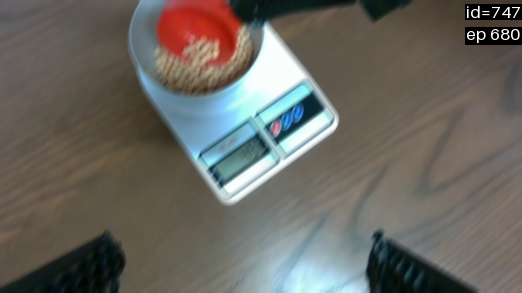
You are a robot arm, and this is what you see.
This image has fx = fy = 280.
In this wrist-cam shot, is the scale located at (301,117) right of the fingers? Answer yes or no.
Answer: yes
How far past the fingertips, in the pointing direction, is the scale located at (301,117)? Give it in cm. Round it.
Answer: 22
